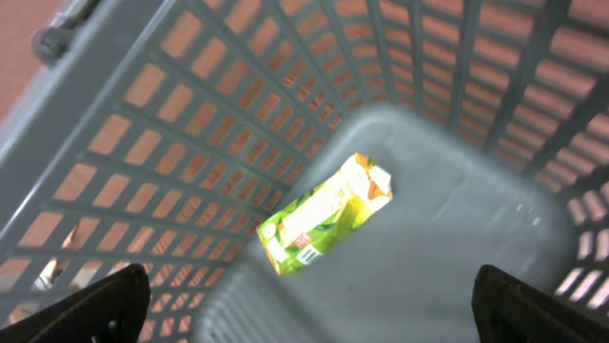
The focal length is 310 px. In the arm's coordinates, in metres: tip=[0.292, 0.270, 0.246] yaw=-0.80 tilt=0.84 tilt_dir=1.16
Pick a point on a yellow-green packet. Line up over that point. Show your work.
Yellow-green packet: pixel (322, 217)
Going straight down, the gripper lands at: (394, 273)
Gap right in the image ≈ -0.057 m
Gap up in the image ≈ 0.049 m
Image right, in the arm's axes = (cos(yaw), sin(yaw)) = (cos(-0.80), sin(-0.80)) = (0.697, -0.717)
Image up, in the arm's axes = (-sin(yaw), cos(yaw)) = (0.717, 0.697)
Move = gap right × image right + gap up × image up = -0.057 × (0.697, -0.717) + 0.049 × (0.717, 0.697) = (-0.005, 0.075) m
Target = tip + move = (0.292, 0.270) + (-0.005, 0.075) = (0.287, 0.345) m
Distance to move = √((-0.005)² + 0.075²) = 0.075 m
Lined up already (within 0.02 m)? 0.075 ≥ 0.02, so no
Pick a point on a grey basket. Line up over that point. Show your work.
Grey basket: pixel (172, 132)
Going straight down, the gripper lands at: (394, 273)
Gap right in the image ≈ -0.119 m
Gap up in the image ≈ 0.092 m
Image right, in the arm's axes = (cos(yaw), sin(yaw)) = (cos(-0.80), sin(-0.80)) = (0.697, -0.717)
Image up, in the arm's axes = (-sin(yaw), cos(yaw)) = (0.717, 0.697)
Move = gap right × image right + gap up × image up = -0.119 × (0.697, -0.717) + 0.092 × (0.717, 0.697) = (-0.017, 0.149) m
Target = tip + move = (0.292, 0.270) + (-0.017, 0.149) = (0.275, 0.419) m
Distance to move = √((-0.017)² + 0.149²) = 0.150 m
Lined up already (within 0.02 m)? 0.150 ≥ 0.02, so no
